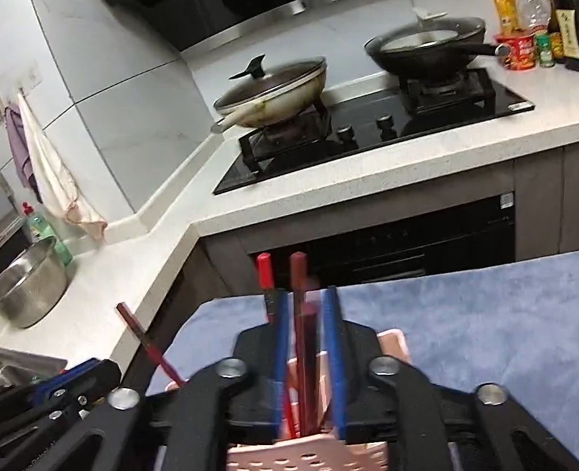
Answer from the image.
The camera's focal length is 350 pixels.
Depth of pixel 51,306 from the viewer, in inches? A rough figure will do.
The estimated depth of pixel 51,306 from the camera is 27 inches.
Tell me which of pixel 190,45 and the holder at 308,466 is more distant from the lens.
Out of pixel 190,45 and the holder at 308,466, the one further from the camera is pixel 190,45.
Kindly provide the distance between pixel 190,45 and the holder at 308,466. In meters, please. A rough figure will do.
The actual distance between pixel 190,45 and the holder at 308,466 is close to 1.16 meters.
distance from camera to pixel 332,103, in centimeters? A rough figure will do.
Pixel 332,103 sits 108 centimeters from the camera.
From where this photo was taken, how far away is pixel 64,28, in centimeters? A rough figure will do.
The z-distance from the camera to pixel 64,28 is 59 centimeters.
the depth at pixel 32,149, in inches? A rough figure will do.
In camera coordinates, pixel 32,149 has a depth of 26 inches.
